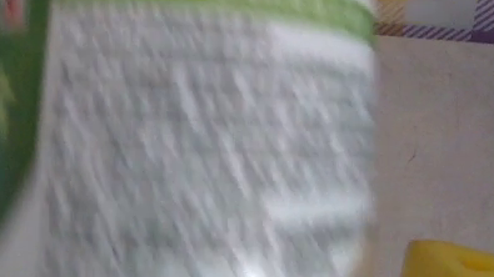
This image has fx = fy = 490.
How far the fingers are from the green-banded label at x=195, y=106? 0.058 m
